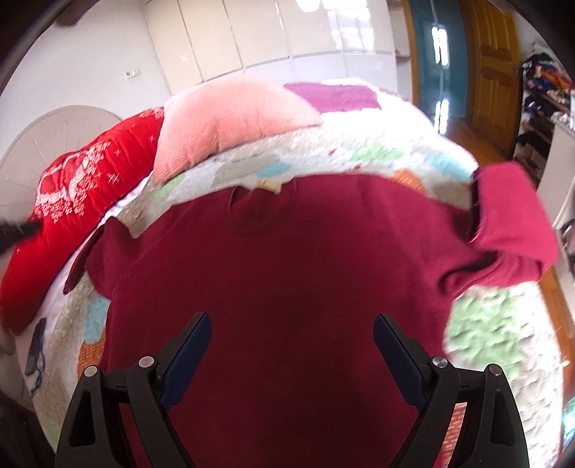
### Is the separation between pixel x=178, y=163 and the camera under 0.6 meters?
Yes

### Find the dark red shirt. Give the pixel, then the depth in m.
x=288, y=274, 0.202 meters

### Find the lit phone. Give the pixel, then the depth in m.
There isn't a lit phone in this view.

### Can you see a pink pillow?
Yes

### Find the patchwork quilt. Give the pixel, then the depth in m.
x=359, y=151, 0.341 meters

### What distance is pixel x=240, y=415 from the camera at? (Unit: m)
About 0.129 meters

